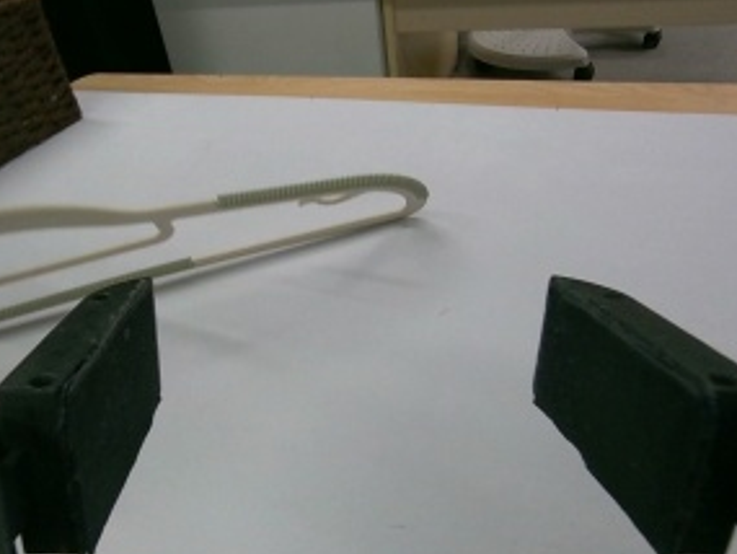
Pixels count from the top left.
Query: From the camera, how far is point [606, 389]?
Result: Maybe 3.5 inches.
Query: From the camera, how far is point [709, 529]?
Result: Maybe 3.0 inches.
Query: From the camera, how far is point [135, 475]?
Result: Maybe 8.5 inches.
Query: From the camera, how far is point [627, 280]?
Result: Maybe 10.8 inches.
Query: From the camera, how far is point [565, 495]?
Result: Maybe 7.8 inches.
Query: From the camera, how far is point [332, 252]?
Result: Maybe 12.4 inches.
